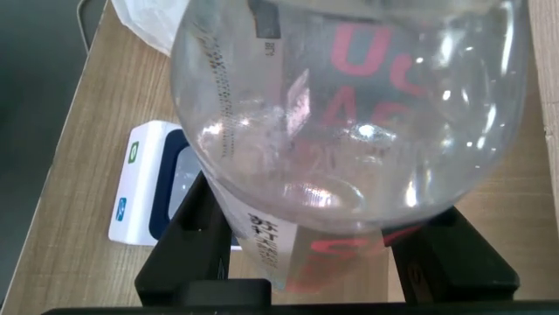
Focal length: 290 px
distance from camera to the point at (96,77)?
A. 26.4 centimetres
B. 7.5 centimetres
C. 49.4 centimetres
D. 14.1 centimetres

A

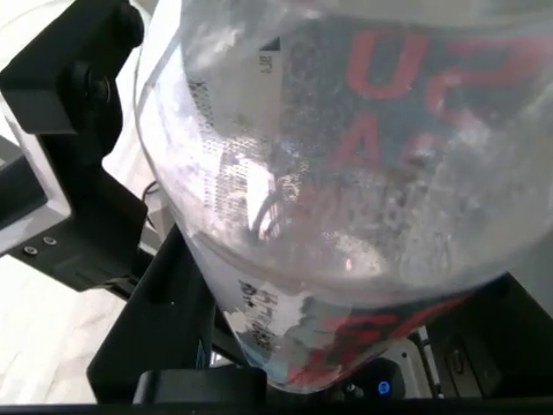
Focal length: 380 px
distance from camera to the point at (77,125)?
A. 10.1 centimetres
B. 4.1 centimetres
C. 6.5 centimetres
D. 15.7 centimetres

D

